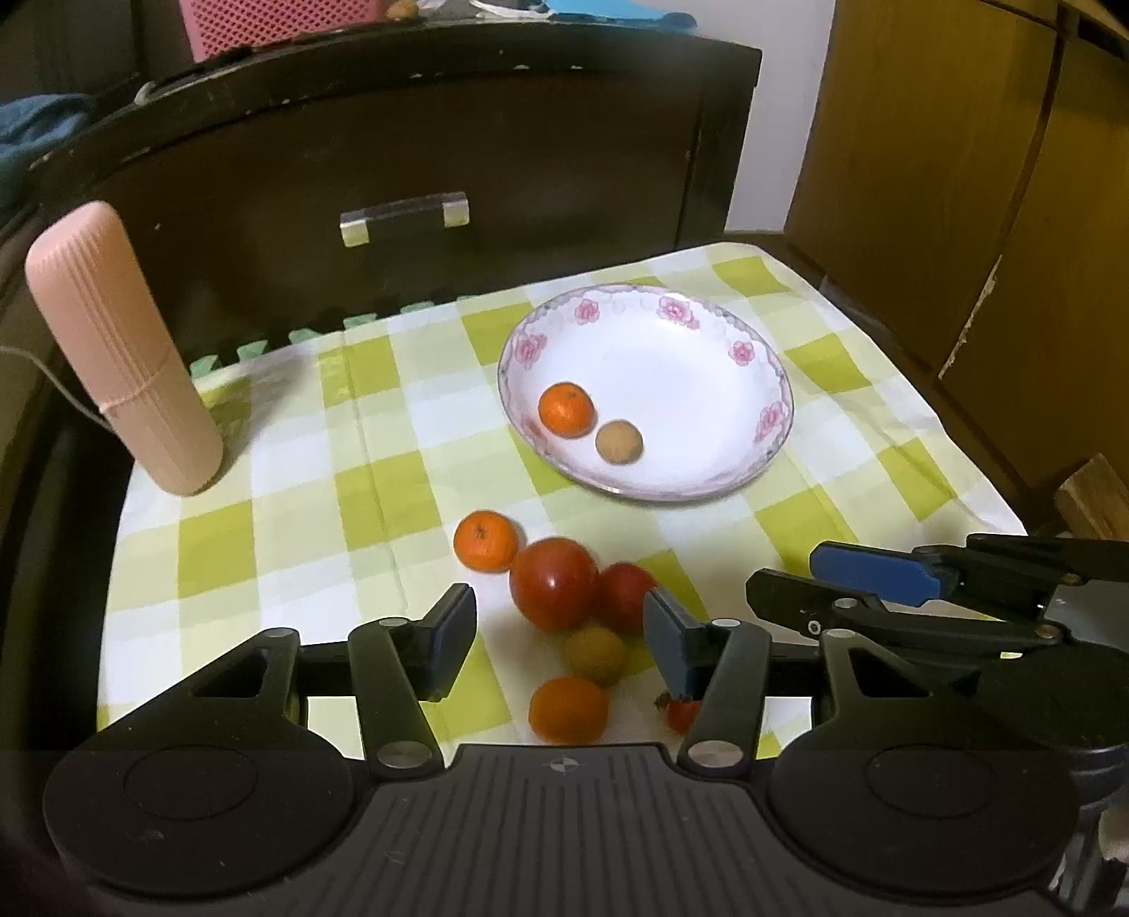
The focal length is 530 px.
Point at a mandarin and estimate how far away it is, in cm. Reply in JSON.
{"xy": [486, 539], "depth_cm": 25.1}
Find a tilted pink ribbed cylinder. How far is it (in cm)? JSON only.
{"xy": [123, 352], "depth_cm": 18.7}
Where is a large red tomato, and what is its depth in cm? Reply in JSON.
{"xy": [554, 583], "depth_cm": 22.9}
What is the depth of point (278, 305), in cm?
34.4
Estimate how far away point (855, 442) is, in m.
0.323
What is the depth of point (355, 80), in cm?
23.8
